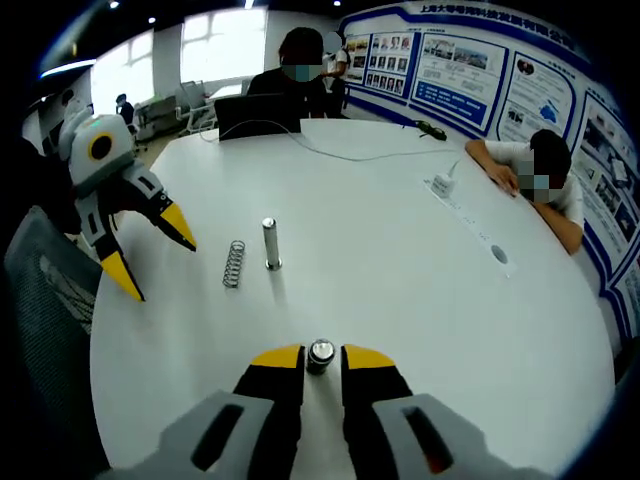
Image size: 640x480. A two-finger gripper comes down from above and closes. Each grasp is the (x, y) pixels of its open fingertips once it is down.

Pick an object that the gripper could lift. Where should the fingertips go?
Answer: [[293, 350], [343, 369]]

